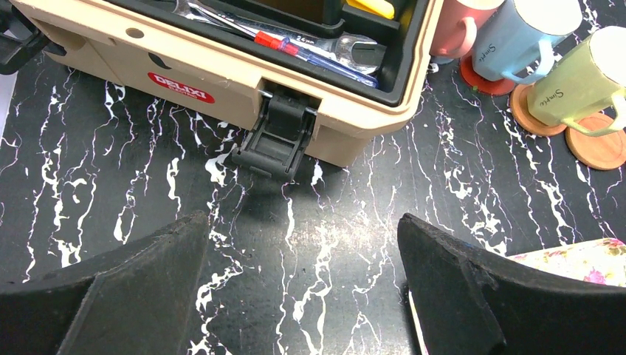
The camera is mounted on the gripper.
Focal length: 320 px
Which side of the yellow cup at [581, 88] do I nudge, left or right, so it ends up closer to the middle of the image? right
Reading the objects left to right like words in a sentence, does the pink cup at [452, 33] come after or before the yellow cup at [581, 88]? before
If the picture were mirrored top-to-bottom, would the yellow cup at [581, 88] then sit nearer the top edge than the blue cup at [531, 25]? yes
